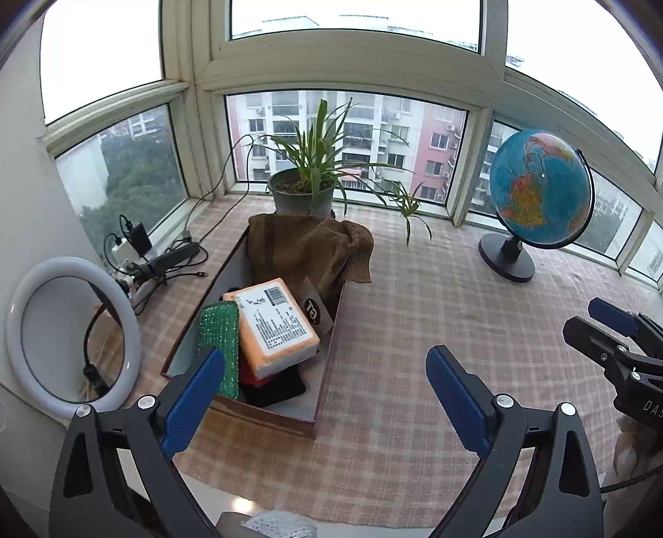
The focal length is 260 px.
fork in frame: No
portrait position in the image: Portrait not found
brown towel pixel: (306,252)
the orange sponge pack near (274,327) depth from viewpoint: 28.6 centimeters
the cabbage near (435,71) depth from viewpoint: No cabbage visible
